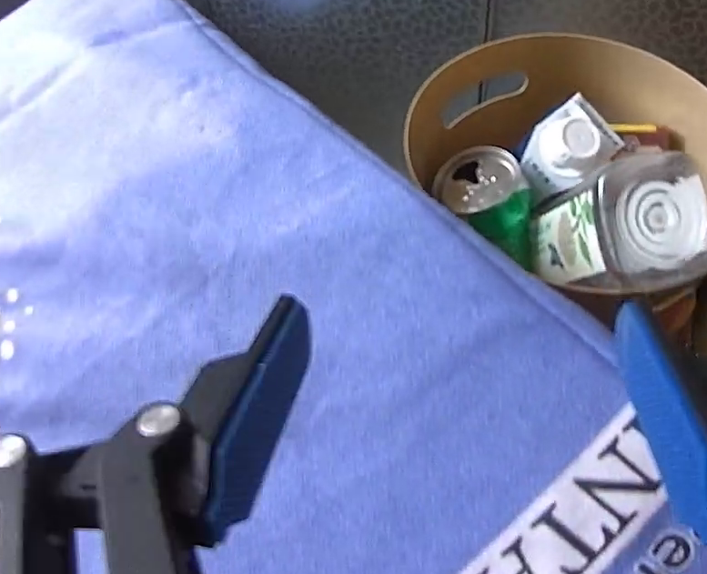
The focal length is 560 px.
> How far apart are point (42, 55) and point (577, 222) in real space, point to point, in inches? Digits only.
13.1
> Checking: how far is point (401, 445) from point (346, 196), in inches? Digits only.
3.9
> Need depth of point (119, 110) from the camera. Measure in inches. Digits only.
10.3
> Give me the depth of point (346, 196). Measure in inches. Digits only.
8.8
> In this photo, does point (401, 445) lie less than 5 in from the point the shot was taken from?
no
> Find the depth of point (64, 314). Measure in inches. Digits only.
8.4
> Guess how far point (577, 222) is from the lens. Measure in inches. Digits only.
9.6
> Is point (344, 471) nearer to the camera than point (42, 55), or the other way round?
point (344, 471)
